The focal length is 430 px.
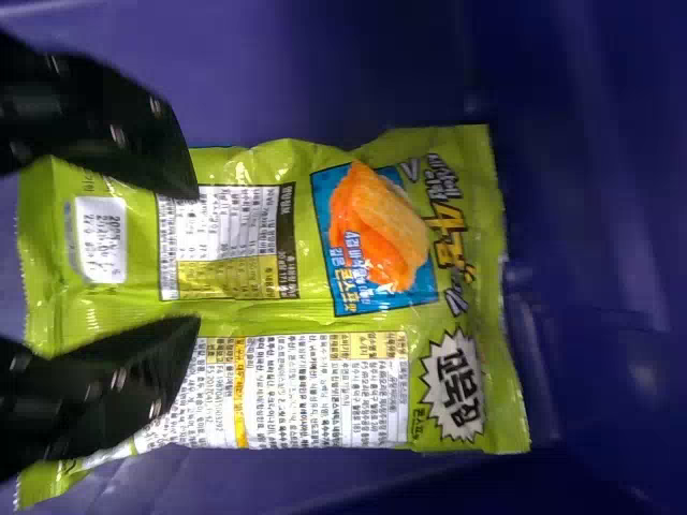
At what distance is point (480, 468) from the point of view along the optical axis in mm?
216

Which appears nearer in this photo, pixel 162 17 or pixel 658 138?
pixel 658 138

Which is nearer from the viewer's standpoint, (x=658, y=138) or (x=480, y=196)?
(x=658, y=138)

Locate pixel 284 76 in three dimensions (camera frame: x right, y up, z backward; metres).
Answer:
(-0.035, 0.098, -0.231)

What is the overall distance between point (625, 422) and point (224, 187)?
0.201 m

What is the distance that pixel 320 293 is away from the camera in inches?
7.29

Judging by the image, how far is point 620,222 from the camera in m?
0.159

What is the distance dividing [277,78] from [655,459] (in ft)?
0.813

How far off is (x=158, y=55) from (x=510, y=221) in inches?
8.25

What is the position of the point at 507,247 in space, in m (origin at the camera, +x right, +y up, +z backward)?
(0.088, 0.004, -0.233)

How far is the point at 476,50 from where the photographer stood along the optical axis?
228 millimetres

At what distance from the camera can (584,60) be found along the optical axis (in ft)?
0.527

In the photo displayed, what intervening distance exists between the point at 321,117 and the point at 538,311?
156mm

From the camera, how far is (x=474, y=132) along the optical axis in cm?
22.3

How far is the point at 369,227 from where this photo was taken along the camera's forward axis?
0.610 feet

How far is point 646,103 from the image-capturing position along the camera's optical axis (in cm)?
14.0

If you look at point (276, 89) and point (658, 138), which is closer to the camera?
point (658, 138)

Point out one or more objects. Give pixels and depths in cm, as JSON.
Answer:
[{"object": "snack bag", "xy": [366, 279], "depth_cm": 18.7}]
